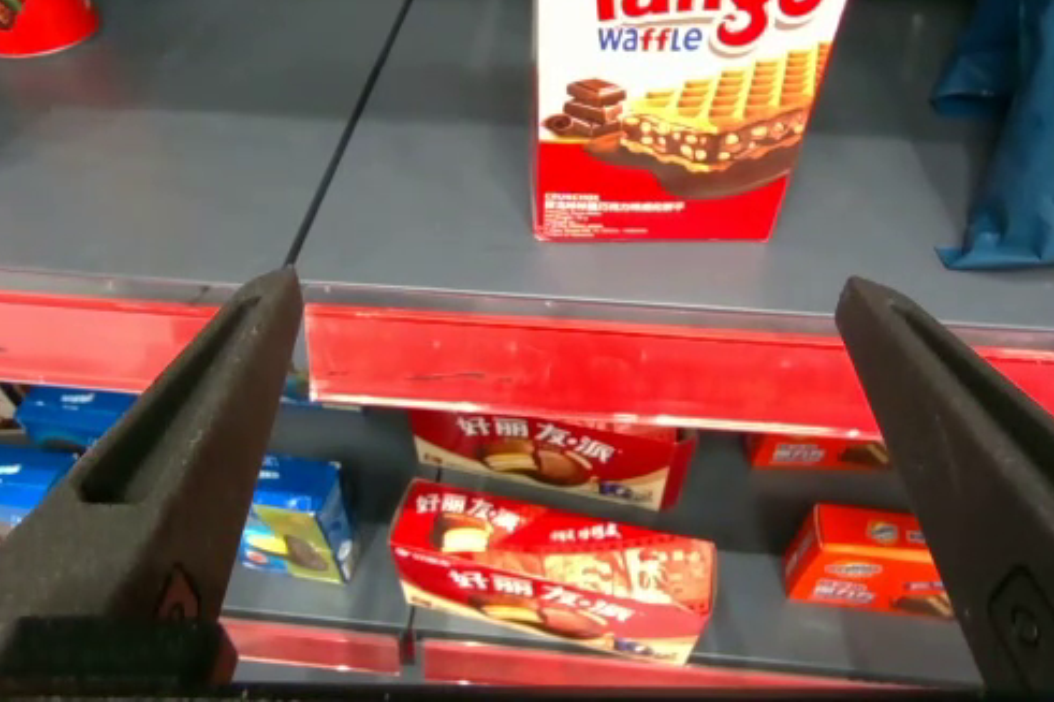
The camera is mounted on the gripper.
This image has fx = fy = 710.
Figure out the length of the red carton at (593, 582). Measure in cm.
23.6 centimetres
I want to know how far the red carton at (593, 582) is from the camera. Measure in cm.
50.6 centimetres
